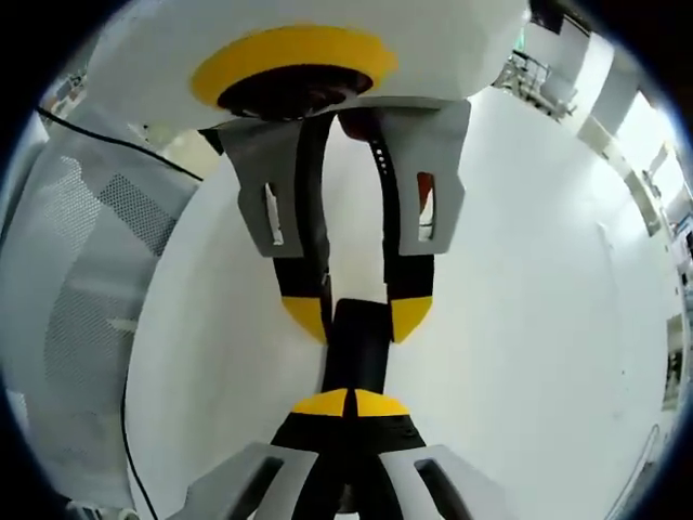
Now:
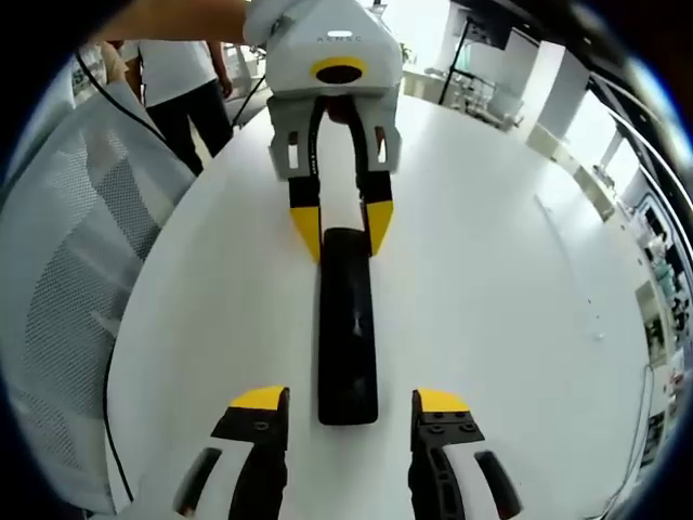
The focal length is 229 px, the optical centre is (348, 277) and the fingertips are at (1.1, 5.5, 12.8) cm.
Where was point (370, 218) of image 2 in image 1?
[395, 314]
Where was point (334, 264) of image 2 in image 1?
[343, 361]
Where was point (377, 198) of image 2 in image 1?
[409, 293]
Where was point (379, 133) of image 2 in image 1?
[424, 183]
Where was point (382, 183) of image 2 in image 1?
[421, 269]
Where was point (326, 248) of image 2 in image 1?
[335, 333]
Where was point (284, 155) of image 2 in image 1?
[260, 222]
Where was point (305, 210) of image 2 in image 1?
[301, 301]
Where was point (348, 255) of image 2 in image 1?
[364, 346]
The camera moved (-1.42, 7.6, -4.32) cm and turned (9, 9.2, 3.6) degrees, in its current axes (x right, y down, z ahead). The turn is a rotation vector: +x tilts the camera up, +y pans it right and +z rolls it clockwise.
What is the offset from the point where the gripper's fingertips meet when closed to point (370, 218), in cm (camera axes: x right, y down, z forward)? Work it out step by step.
In image 1: (395, 314)
Lens distortion: small
With the camera's turn undone = (395, 314) rotated by (-9, -9.2, -3.6) degrees = (362, 349)
Disparity in y = 349 − 218 = 131 px
Pixels from centre = 349 − 277 = 72 px
Depth = (focal length × move down − pixels from centre × move ahead) ÷ disparity = (229 × 7.6 − 72 × (-4.32)) ÷ 131 = (1740.4 − (-311.04)) ÷ 131 = 2051.44 ÷ 131 = 15.7 cm
Right of the camera = (x − centre x) × depth ÷ focal length = (370 − 348) × 15.7 ÷ 229 = 1.5 cm
Down from the camera = (y − centre y) × depth ÷ focal length = (218 − 277) × 15.7 ÷ 229 = -4.0 cm
From the fingertips = (right, down, depth) − fingertips = (1.5, -4.0, 15.7) − (1.1, 5.5, 12.8) = (0.4, -9.5, 2.9) cm
Between the fingers? no
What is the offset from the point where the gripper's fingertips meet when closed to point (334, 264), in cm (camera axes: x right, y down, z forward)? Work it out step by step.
In image 1: (343, 361)
Lens distortion: small
With the camera's turn undone = (343, 361) rotated by (-9, -9.2, -3.6) degrees = (311, 408)
Disparity in y = 408 − 264 = 144 px
Pixels from centre = 408 − 277 = 131 px
Depth = (focal length × move down − pixels from centre × move ahead) ÷ disparity = (229 × 7.6 − 131 × (-4.32)) ÷ 144 = (1740.4 − (-565.92)) ÷ 144 = 2306.32 ÷ 144 = 16.0 cm
Right of the camera = (x − centre x) × depth ÷ focal length = (334 − 348) × 16.0 ÷ 229 = -1.0 cm
Down from the camera = (y − centre y) × depth ÷ focal length = (264 − 277) × 16.0 ÷ 229 = -0.9 cm
From the fingertips = (right, down, depth) − fingertips = (-1.0, -0.9, 16.0) − (1.1, 5.5, 12.8) = (-2.1, -6.4, 3.2) cm
Between the fingers? no
